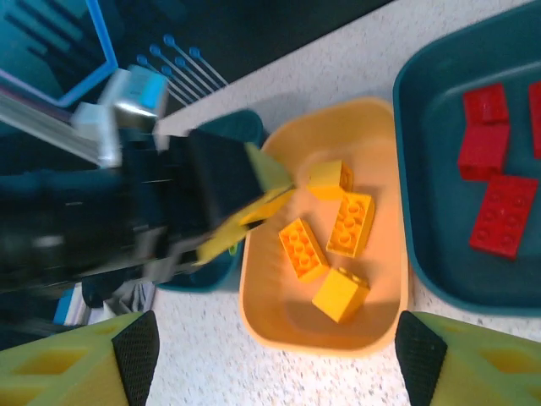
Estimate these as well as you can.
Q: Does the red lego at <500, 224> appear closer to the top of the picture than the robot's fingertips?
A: Yes.
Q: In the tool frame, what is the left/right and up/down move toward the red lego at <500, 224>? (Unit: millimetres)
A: Shift 178 mm right and 55 mm down.
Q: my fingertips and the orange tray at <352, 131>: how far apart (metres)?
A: It measures 0.318 m.
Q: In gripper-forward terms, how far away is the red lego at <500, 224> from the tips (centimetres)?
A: 15.8 cm.
